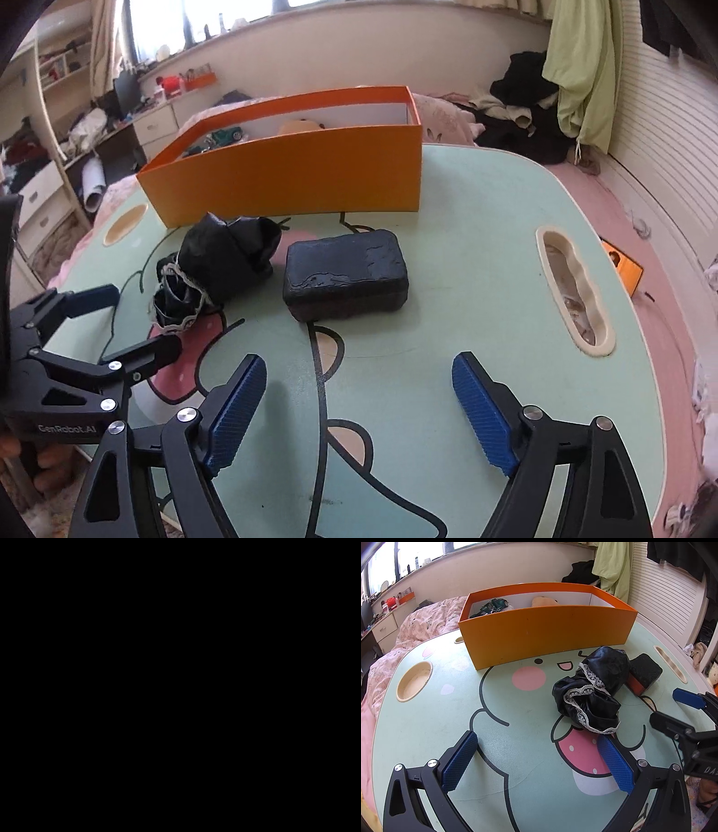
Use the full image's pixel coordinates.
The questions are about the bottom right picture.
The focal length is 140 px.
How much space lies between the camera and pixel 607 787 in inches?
3.39

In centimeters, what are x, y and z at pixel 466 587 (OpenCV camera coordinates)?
(-66.7, -92.8, 94.6)

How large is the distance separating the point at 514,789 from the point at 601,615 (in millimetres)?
202

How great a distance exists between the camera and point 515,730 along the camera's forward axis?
12.0 cm

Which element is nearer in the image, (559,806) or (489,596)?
(559,806)

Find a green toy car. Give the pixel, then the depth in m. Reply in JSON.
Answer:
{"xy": [493, 605], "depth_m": 0.182}

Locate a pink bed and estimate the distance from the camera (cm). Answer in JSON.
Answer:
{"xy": [428, 617], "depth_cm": 56.7}

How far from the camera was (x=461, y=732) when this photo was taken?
115 millimetres

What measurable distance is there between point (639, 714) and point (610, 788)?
0.09m

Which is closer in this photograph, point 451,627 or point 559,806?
point 559,806

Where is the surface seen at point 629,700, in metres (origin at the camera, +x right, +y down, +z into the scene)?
(0.104, 0.014, 0.141)

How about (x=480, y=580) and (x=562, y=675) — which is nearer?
(x=562, y=675)

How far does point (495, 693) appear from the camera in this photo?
143 mm

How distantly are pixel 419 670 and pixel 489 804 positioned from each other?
0.22 metres

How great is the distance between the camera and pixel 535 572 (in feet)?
3.29

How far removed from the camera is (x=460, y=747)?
8.2 centimetres

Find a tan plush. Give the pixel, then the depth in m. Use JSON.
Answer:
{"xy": [544, 601], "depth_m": 0.210}

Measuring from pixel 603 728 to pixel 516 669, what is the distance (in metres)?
0.11

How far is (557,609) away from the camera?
130mm

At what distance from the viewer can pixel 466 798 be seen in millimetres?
77

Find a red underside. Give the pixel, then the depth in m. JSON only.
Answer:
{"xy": [635, 686], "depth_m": 0.135}
